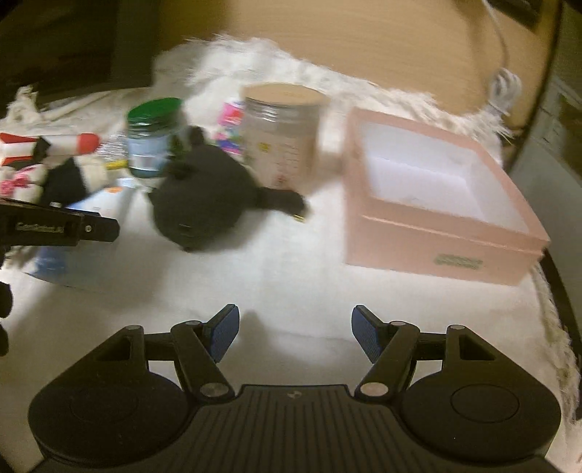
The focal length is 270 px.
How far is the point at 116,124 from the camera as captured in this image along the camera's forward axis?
33.3 cm

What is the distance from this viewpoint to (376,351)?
0.317 ft

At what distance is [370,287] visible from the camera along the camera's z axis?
0.206 m

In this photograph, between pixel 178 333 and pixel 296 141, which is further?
pixel 296 141

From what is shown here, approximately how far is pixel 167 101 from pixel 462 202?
37.2cm

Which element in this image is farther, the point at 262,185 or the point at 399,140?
the point at 399,140

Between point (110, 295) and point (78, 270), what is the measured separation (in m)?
0.050

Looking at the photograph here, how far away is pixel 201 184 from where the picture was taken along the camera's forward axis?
0.173m

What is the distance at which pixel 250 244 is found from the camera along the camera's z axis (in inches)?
8.77

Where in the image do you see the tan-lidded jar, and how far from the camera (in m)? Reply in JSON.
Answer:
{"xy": [284, 135], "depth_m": 0.204}

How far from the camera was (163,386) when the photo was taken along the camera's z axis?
5.2cm

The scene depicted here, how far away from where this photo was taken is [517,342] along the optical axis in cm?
17.5

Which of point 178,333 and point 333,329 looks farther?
point 333,329

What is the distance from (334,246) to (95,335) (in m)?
0.204

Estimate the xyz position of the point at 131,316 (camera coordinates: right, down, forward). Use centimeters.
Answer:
(-11.8, 5.1, 16.4)

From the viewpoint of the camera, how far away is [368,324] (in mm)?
106

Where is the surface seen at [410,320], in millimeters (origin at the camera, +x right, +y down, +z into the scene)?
(86, 57, 188)

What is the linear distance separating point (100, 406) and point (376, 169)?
0.346 metres
